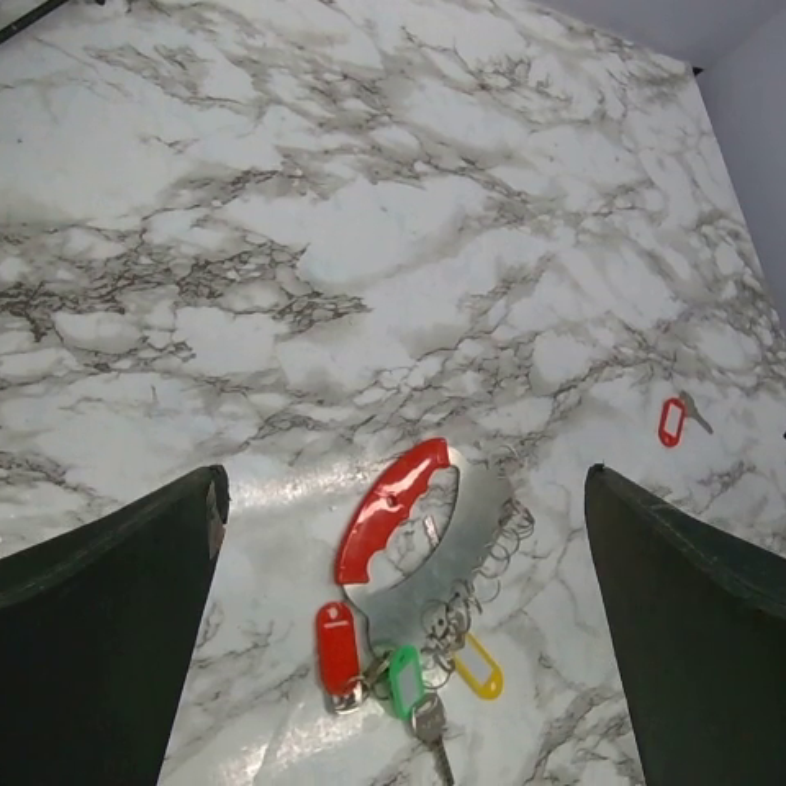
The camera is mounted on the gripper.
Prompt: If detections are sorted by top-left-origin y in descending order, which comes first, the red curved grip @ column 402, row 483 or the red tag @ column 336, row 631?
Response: The red tag.

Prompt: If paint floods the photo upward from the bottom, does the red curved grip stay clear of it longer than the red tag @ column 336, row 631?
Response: Yes.

